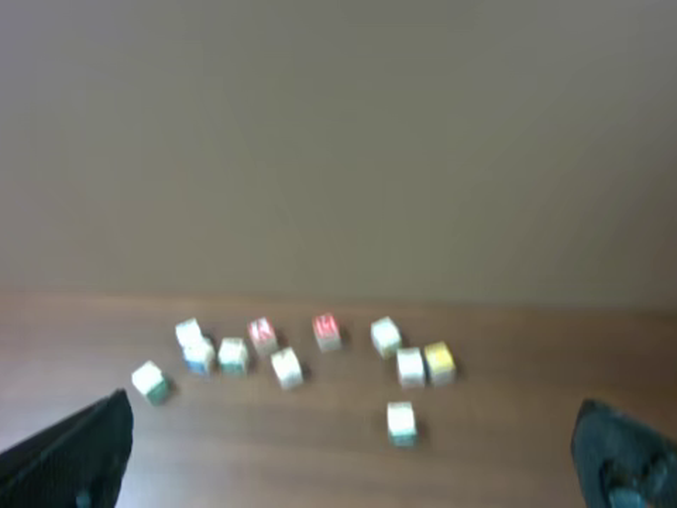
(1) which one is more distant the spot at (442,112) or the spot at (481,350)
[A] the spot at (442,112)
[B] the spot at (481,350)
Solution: B
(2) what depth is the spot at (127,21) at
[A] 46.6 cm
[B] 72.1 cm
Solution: A
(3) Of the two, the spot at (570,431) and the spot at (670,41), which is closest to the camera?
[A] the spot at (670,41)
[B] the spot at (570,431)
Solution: A
